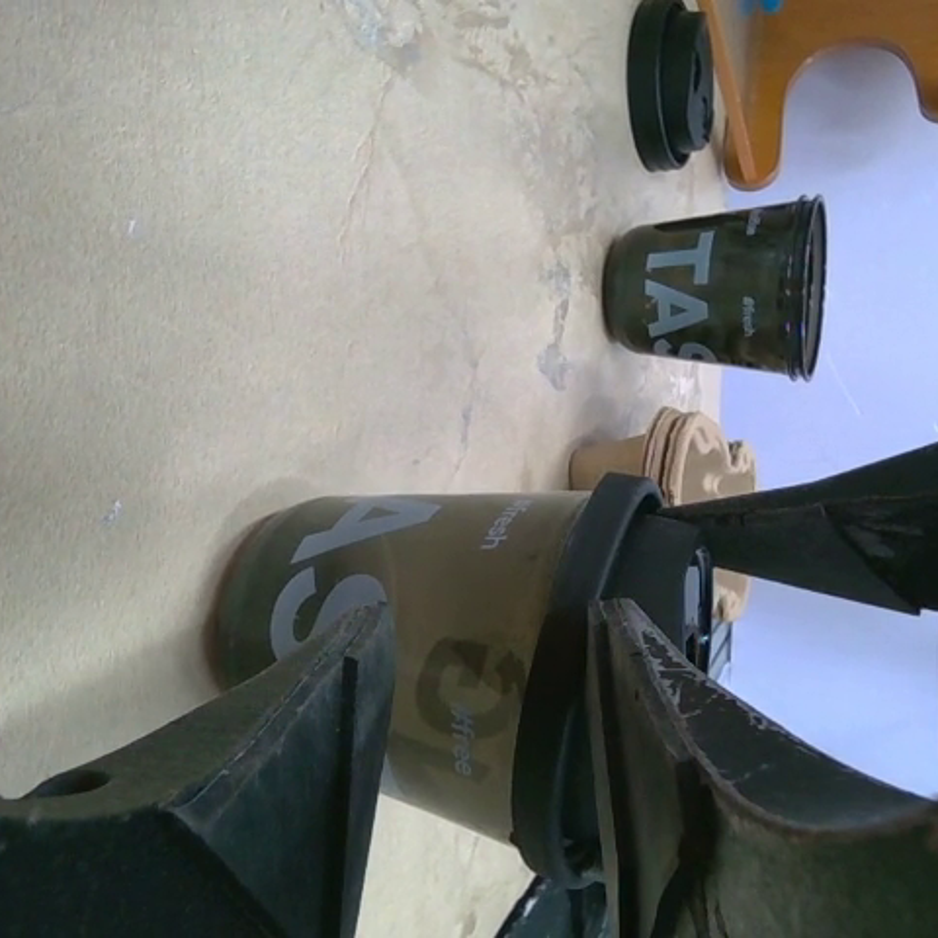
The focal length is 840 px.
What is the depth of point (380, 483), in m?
0.26
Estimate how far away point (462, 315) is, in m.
0.30
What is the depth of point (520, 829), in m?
0.16
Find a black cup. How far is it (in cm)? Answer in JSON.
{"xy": [714, 282], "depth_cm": 38.9}
